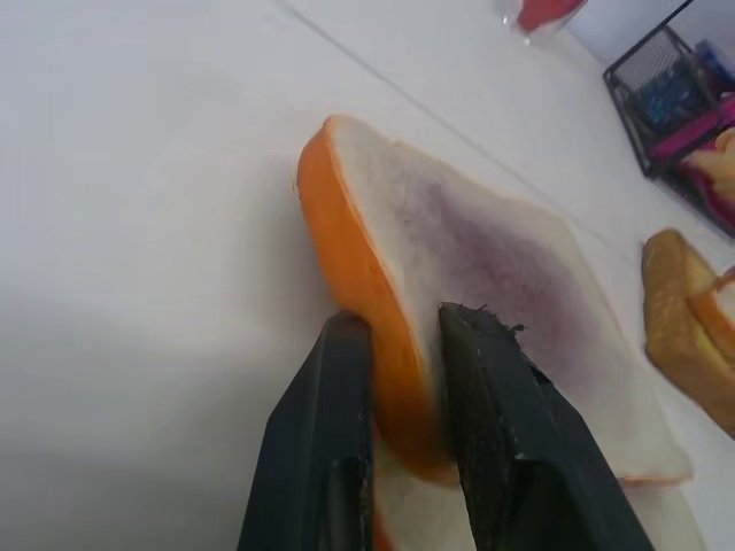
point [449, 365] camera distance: 8 centimetres
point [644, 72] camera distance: 46 centimetres
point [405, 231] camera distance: 10 centimetres
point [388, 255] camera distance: 9 centimetres
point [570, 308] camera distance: 16 centimetres
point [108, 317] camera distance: 9 centimetres
